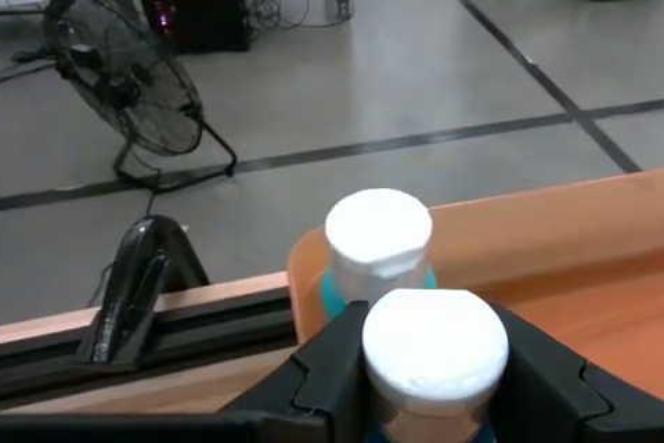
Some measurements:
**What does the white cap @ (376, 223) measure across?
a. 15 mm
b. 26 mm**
b

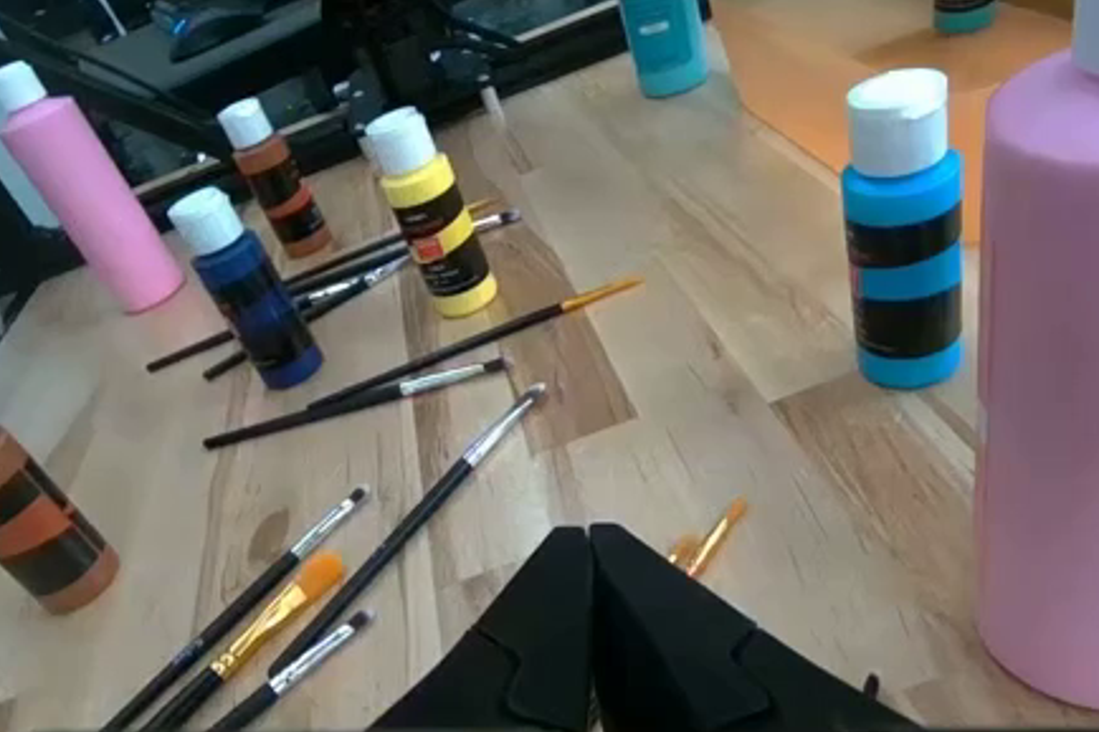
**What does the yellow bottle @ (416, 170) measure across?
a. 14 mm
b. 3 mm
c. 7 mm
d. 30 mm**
d

